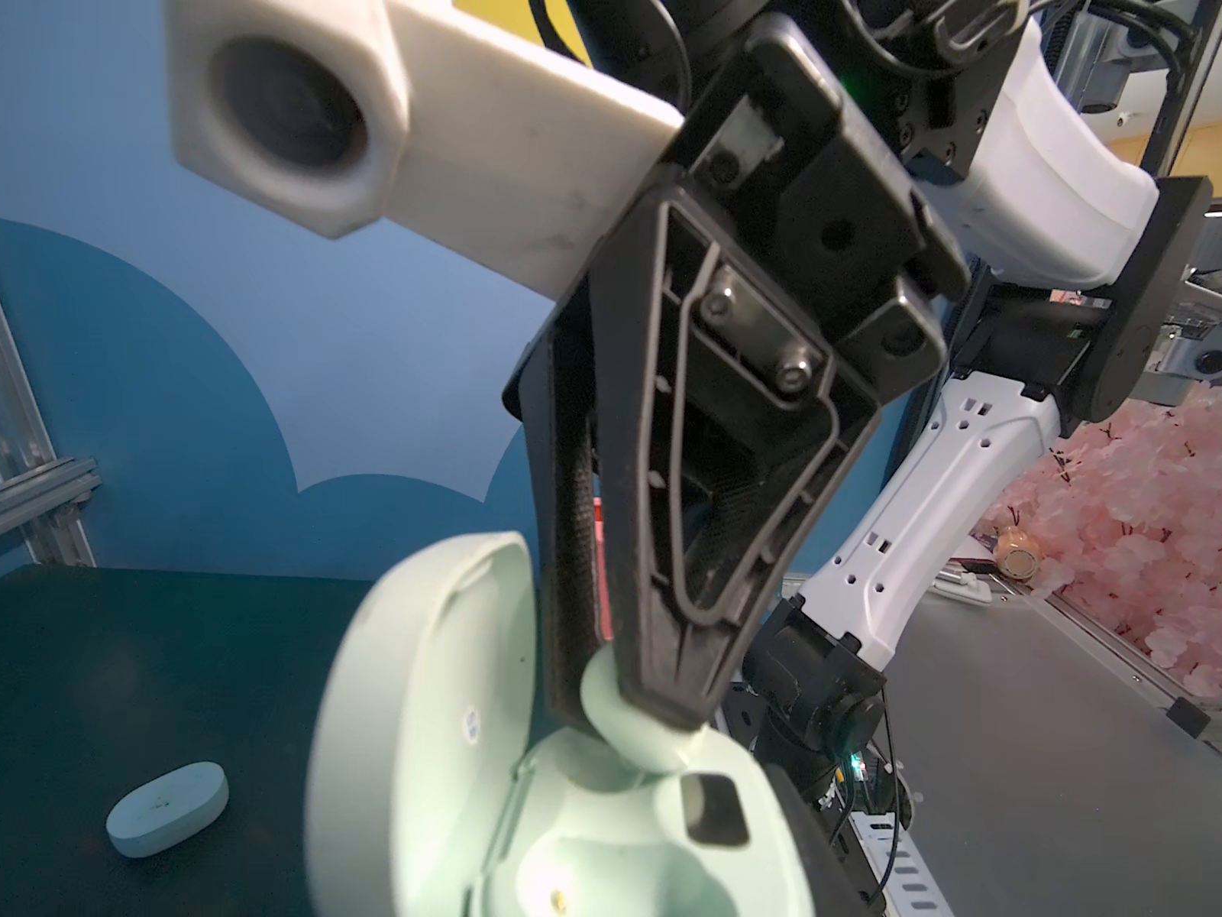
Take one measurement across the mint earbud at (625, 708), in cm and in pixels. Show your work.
Actual span ≈ 1.9 cm
Edges: (584, 672), (687, 763)
Apparent span = √((687 - 584)² + (763 - 672)²) = 137 px
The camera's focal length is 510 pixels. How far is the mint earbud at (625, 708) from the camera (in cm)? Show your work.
Distance from the camera = focal length × actual span / apparent span = 510 × 1.9 / 137 = 7.1 cm
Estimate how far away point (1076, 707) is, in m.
0.560
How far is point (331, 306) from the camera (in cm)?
49.1
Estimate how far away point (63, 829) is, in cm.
32.2
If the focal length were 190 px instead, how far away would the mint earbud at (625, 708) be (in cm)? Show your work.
Distance from the camera = focal length × actual span / apparent span = 190 × 1.9 / 137 = 2.6 cm
